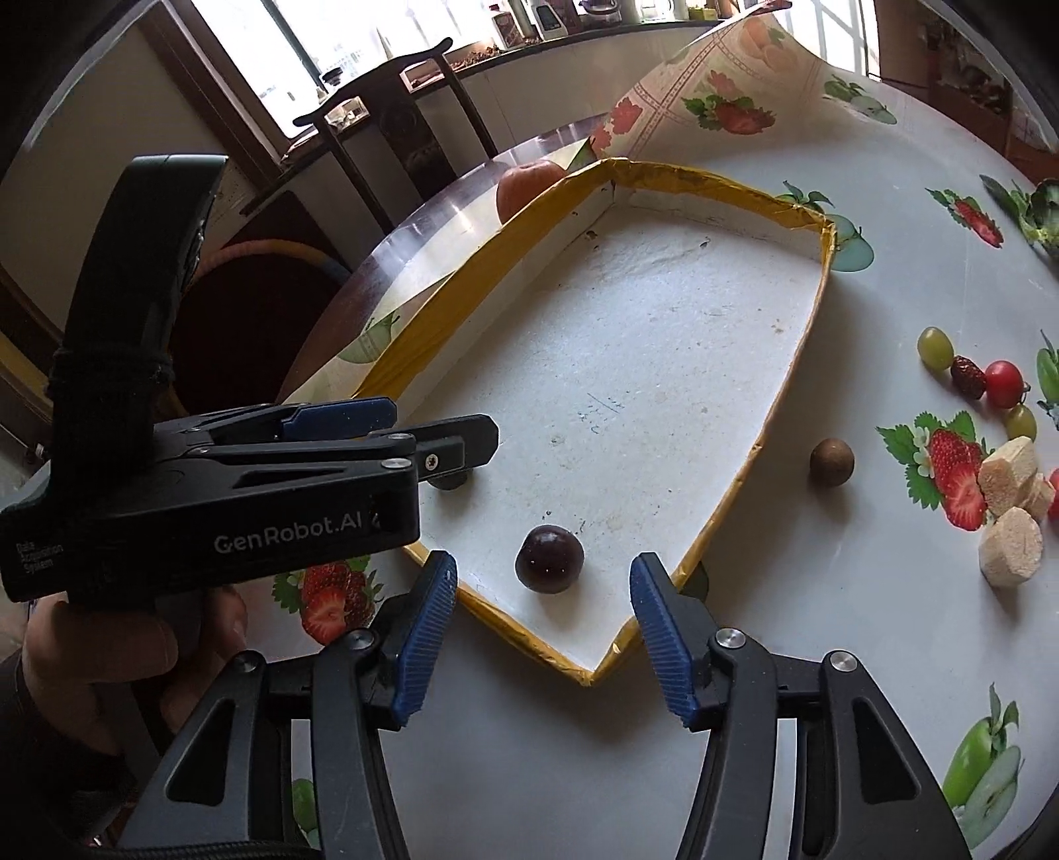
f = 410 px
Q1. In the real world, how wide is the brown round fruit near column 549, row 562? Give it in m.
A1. 0.025 m

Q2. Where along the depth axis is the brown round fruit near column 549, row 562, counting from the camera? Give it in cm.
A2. 15.5 cm

